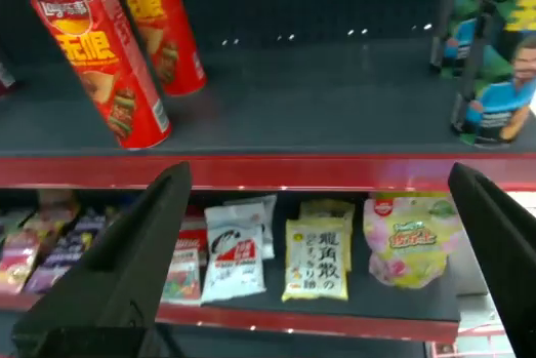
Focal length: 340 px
The yellow packet at pixel (316, 236) has a width of 0.12 m.
Judging by eye, the red can at pixel (158, 14) is 0.41 m from the camera.
Seen from the camera, the yellow packet at pixel (316, 236) lies at a depth of 0.74 m.
